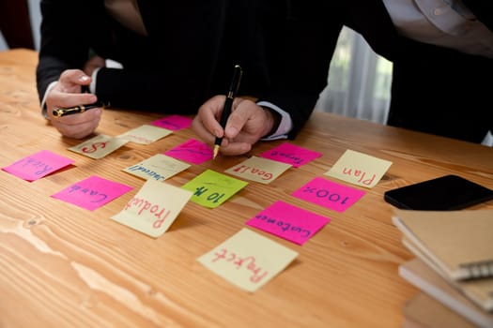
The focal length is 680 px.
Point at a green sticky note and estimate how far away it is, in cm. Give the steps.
Position in the image: (213, 188)
Edges: (183, 188), (247, 184)
Size in the image = sqrt((247 - 183)**2 + (188 - 184)**2) = 64 px
Actual size ~ 8.3 cm
Distance from the camera = focal length * actual size / size in the image = 680 * 8.3 / 64 = 88.2 cm
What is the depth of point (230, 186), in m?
0.88
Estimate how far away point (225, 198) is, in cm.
85.9
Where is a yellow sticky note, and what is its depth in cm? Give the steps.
Position in the image: (248, 260)
Edges: (198, 260), (295, 258)
Size in the image = sqrt((295 - 198)**2 + (260 - 258)**2) = 97 px
Actual size ~ 10.6 cm
Distance from the camera = focal length * actual size / size in the image = 680 * 10.6 / 97 = 74.3 cm
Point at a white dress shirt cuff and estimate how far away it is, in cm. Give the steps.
Position in the image: (282, 124)
Edges: (268, 101), (284, 138)
Size in the image = sqrt((284 - 268)**2 + (138 - 101)**2) = 40 px
Actual size ~ 6.0 cm
Distance from the camera = focal length * actual size / size in the image = 680 * 6.0 / 40 = 102.0 cm
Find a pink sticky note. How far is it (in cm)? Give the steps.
Position in the image: (288, 222)
Edges: (248, 220), (324, 225)
Size in the image = sqrt((324 - 248)**2 + (225 - 220)**2) = 76 px
Actual size ~ 9.1 cm
Distance from the camera = focal length * actual size / size in the image = 680 * 9.1 / 76 = 81.4 cm
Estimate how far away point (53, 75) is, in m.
1.16
